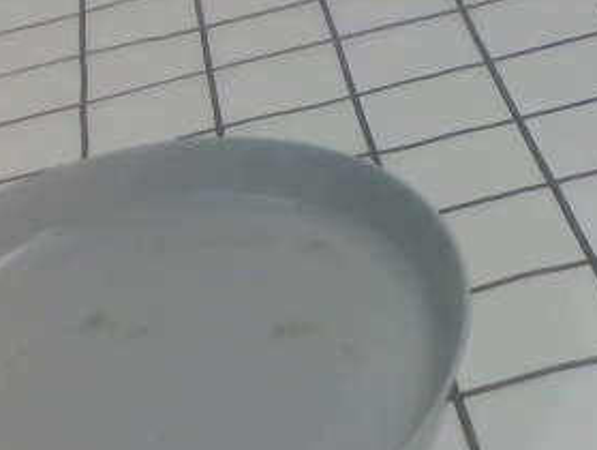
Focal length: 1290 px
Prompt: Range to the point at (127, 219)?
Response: ~42.0 cm

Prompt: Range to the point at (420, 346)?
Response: ~34.3 cm

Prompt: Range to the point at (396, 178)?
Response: ~38.2 cm

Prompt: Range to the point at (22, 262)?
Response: ~41.3 cm

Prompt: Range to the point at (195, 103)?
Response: ~48.1 cm

